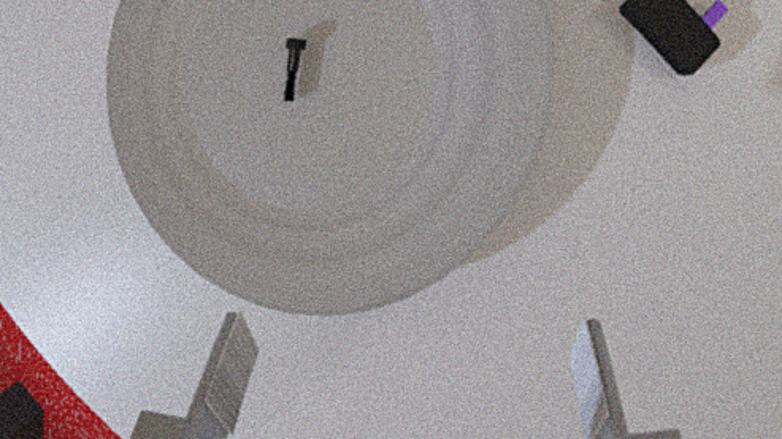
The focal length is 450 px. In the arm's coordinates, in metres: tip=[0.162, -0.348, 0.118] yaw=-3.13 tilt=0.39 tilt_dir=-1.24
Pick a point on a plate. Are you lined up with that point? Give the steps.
Plate: pixel (359, 132)
Where the gripper would land: (445, 244)
Error right in the picture ≈ -0.042 m
Error up in the picture ≈ 0.049 m
Picture right, in the arm's axes = (cos(yaw), sin(yaw)) = (cos(-3.13), sin(-3.13)) = (-1.000, -0.012)
Picture up, in the arm's axes = (-sin(yaw), cos(yaw)) = (0.012, -1.000)
Move = error right × picture right + error up × picture up = -0.042 × (-1.000, -0.012) + 0.049 × (0.012, -1.000) = (0.043, -0.048) m
Target = tip + move = (0.162, -0.348) + (0.043, -0.048) = (0.205, -0.396) m
Length of the move = √(0.043² + (-0.048)²) = 0.064 m
Lined up (within 0.02 m)? 0.064 ≥ 0.02, so no
